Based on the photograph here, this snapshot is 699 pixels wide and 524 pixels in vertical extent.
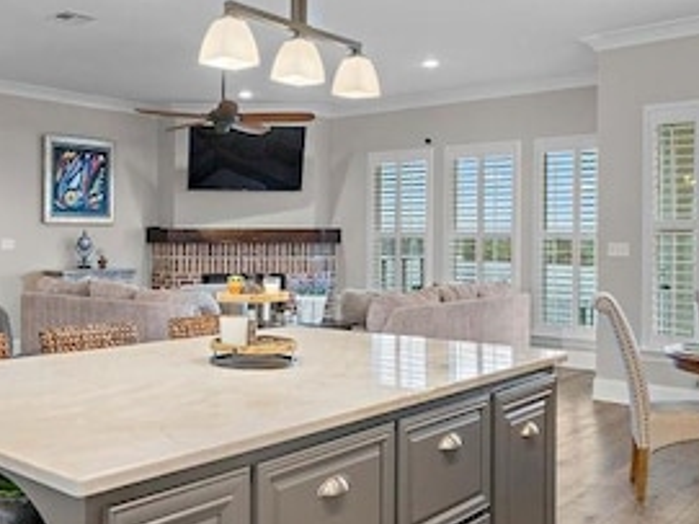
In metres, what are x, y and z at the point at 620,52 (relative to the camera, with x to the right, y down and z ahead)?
(2.01, -1.59, 6.71)

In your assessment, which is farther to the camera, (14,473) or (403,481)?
(403,481)

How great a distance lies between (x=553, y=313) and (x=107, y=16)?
527cm

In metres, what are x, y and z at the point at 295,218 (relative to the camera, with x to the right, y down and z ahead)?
(-0.68, -0.51, 9.61)

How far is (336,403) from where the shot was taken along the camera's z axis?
1882mm

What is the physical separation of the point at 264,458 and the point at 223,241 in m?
7.86

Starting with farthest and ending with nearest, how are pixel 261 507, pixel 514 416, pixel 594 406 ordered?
pixel 594 406
pixel 514 416
pixel 261 507

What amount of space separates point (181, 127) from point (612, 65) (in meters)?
4.21

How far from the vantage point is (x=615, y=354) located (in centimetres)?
666

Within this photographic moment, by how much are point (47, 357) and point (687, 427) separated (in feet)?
9.86

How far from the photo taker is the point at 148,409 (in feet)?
5.75

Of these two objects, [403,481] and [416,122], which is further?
[416,122]

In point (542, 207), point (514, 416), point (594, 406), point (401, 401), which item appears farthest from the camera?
point (542, 207)

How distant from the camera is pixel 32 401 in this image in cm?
180

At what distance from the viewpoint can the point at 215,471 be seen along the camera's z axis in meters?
1.49

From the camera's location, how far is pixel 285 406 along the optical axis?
1828 millimetres

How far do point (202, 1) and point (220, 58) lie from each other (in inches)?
134

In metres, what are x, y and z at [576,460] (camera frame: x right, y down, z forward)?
(1.24, 1.12, 4.81)

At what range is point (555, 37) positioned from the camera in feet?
22.4

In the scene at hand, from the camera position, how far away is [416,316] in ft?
20.4

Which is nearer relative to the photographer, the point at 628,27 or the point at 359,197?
the point at 628,27

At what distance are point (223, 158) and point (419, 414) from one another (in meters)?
7.51

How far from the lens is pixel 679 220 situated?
21.3 feet
